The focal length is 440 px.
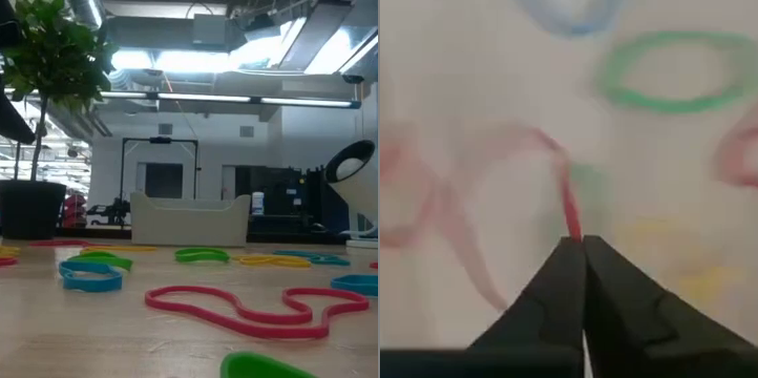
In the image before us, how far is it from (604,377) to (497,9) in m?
0.139

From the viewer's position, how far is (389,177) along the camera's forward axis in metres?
0.175

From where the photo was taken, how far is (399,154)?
6.81 inches

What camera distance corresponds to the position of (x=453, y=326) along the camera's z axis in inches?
8.21

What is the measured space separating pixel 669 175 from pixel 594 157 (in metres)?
0.040

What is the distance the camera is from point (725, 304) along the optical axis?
258mm

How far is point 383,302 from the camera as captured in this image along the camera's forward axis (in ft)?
0.633

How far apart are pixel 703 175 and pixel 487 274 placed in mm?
117

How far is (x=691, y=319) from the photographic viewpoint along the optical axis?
0.067 meters

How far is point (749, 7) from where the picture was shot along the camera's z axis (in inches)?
7.87

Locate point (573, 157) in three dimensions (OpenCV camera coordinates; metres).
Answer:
(0.002, -0.014, 0.198)

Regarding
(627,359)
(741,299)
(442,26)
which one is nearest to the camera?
(627,359)

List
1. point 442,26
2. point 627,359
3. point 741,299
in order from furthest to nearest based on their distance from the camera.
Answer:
point 741,299, point 442,26, point 627,359

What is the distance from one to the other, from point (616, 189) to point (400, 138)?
10.1 cm

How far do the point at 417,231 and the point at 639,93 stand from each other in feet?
0.382

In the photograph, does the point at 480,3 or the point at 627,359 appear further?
the point at 480,3

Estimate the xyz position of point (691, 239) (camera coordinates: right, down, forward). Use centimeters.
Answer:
(6.4, 2.6, 23.4)

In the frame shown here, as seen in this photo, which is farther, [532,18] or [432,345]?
[432,345]

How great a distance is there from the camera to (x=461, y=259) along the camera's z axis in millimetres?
198

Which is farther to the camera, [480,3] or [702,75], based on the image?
[702,75]

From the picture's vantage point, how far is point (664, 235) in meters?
0.228

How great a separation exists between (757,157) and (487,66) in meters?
0.144

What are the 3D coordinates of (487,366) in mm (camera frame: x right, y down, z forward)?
(-6, 14, 34)
